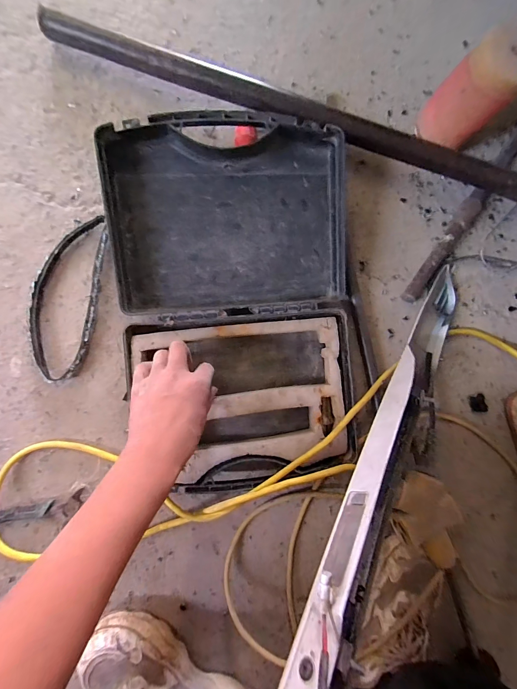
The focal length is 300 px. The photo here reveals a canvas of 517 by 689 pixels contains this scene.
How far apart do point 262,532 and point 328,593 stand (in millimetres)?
236

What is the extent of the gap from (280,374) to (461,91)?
0.441 meters

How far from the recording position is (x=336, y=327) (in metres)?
0.405

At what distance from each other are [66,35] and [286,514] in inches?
28.17

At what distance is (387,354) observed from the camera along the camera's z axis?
44.6 centimetres

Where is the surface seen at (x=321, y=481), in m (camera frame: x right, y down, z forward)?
(0.092, 0.200, 0.431)

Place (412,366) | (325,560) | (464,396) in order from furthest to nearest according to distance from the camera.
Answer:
(464,396) > (412,366) > (325,560)

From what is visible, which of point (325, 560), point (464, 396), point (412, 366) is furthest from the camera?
point (464, 396)

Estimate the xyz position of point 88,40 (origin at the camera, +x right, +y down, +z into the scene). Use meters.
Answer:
(-0.221, -0.397, 0.385)

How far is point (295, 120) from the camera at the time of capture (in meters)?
0.361

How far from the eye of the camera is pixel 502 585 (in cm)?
47.1

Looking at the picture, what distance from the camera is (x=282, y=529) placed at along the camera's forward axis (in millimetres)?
433

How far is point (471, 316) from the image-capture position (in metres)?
0.470

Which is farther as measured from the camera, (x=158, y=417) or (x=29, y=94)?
(x=29, y=94)

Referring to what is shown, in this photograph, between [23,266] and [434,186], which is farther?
[434,186]

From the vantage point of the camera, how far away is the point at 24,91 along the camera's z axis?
15.95 inches

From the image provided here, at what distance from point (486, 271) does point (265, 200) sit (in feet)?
1.198

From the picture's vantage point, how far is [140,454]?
0.273 metres

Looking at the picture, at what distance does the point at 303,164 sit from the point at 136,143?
21.4 centimetres

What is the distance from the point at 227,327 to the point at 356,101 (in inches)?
16.47

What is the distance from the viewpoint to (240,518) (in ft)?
1.390

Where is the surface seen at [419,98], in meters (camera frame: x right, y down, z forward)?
(0.260, -0.396, 0.476)

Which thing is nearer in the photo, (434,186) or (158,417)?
(158,417)
